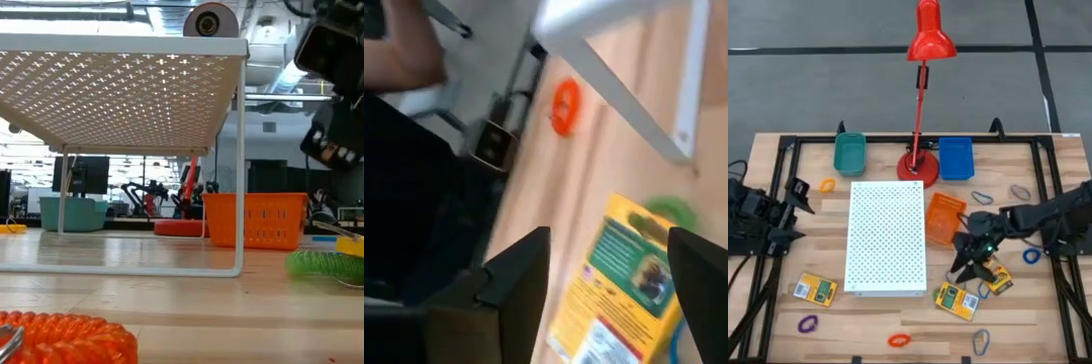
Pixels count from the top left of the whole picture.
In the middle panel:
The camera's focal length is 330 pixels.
**Question:** If we only count the gripper's forward direction, how far is the yellow-and-green printed box at column 621, row 288 from the fingertips? Measure in mm.
**Answer:** 63 mm

**Question:** Side of the yellow-and-green printed box at column 621, row 288 with respect to the end effector: left or right?
**Answer:** right

**Question:** How much up or down, in gripper terms, separates the jaws' aim from the yellow-and-green printed box at column 621, row 288? Measure in mm.
**Answer:** 70 mm down

